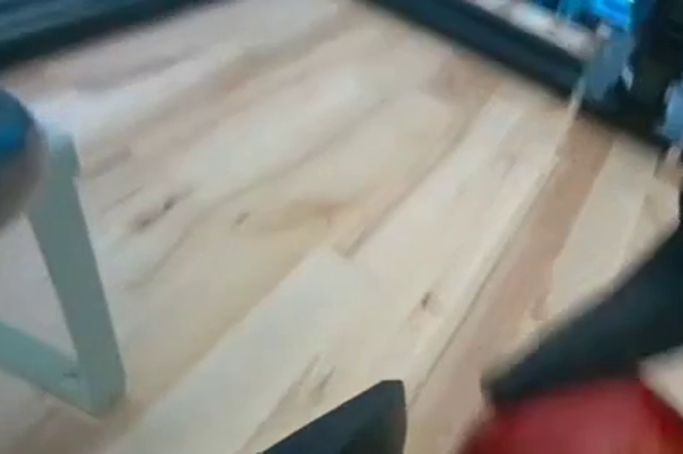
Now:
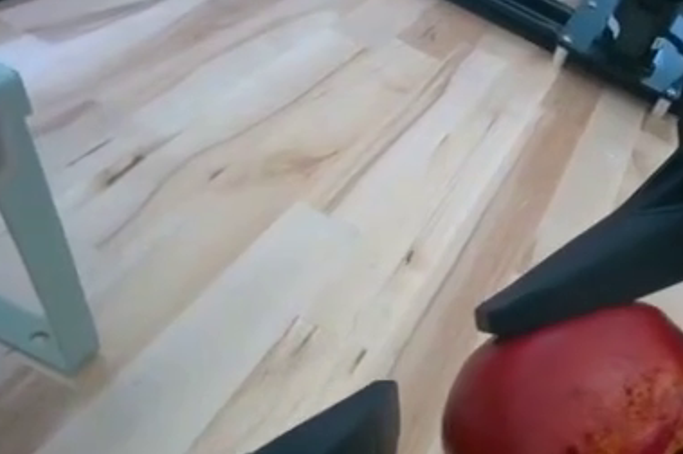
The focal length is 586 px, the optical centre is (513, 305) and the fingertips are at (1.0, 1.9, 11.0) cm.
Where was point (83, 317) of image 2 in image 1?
[112, 358]
